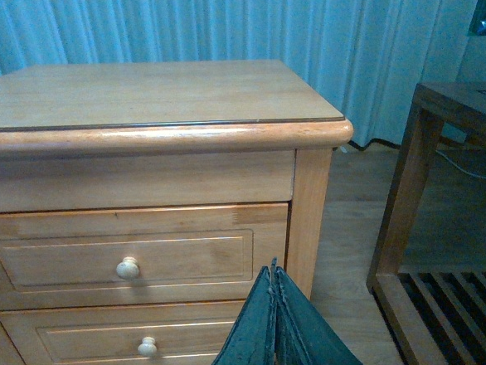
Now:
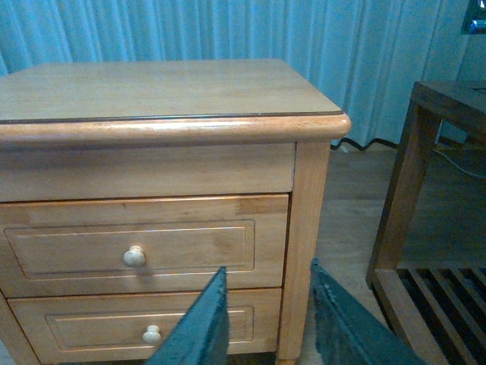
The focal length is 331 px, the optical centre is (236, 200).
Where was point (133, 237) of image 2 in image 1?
[127, 248]
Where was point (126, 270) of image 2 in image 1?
[119, 282]
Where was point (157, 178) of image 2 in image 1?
[150, 188]
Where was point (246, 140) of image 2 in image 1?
[244, 148]
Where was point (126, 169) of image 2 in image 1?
[118, 178]
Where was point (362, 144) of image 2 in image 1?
[361, 144]
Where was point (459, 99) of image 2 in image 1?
[464, 102]
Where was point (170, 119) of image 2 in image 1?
[163, 126]
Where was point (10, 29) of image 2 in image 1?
[3, 29]
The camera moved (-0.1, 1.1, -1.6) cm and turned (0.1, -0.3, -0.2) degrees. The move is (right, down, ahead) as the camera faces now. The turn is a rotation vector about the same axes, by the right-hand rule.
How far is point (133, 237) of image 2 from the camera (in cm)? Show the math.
Same point in image 1: (127, 248)
Lens distortion: small
With the camera's turn undone = (127, 248) rotated by (-0.1, 0.3, 0.2) degrees = (129, 248)
Shift in y = 248 − 237 = 11 px
Pixels from centre = 248 − 200 = 48 px
Depth = (focal length × move down − pixels from centre × move ahead) ÷ shift = (331 × 1.1 − 48 × (-1.6)) ÷ 11 = (364.1 − (-76.8)) ÷ 11 = 440.9 ÷ 11 = 40.1 cm
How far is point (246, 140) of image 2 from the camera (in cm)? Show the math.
Same point in image 1: (244, 148)
Lens distortion: small
With the camera's turn undone = (244, 148) rotated by (-0.1, 0.3, 0.2) degrees = (246, 149)
Shift in y = 149 − 140 = 9 px, too small to triangulate
Depth by eye ≈ 33.5 cm
